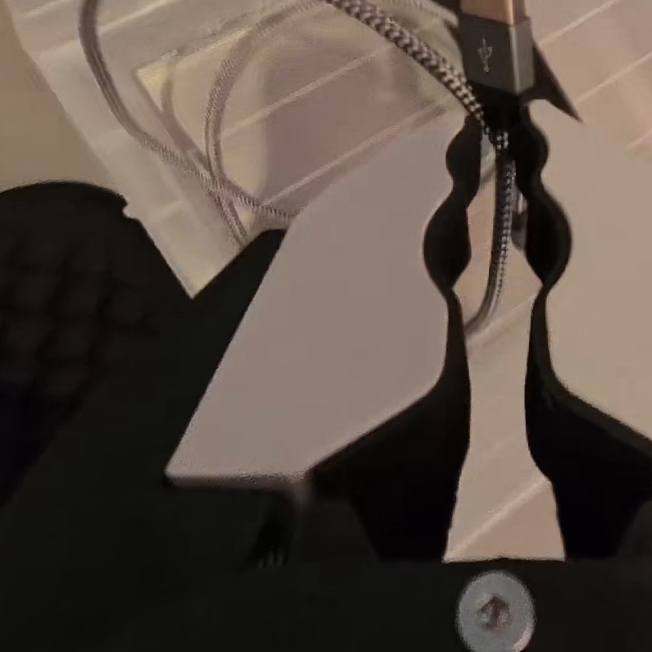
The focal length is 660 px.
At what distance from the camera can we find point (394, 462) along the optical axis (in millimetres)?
75

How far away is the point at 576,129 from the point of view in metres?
0.106

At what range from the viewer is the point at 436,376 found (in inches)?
3.02

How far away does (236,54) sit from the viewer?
28.8cm
